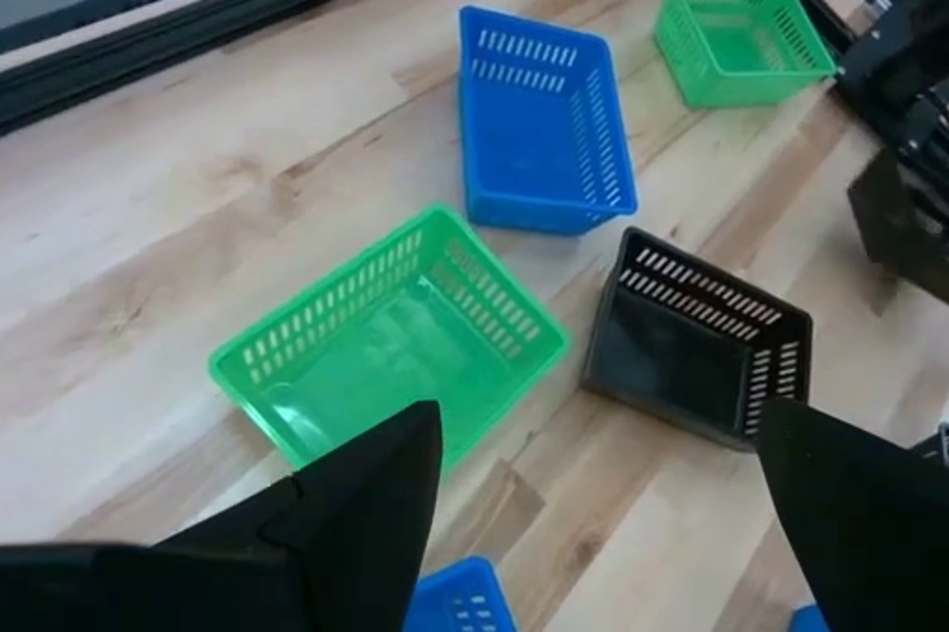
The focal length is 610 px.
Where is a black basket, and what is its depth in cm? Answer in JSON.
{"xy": [701, 343], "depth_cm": 45.9}
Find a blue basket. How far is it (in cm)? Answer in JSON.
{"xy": [549, 176], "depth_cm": 46.2}
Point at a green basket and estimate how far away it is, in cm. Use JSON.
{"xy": [735, 34], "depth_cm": 62.4}
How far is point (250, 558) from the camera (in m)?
0.053
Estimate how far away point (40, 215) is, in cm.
31.9
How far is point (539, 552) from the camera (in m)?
0.356
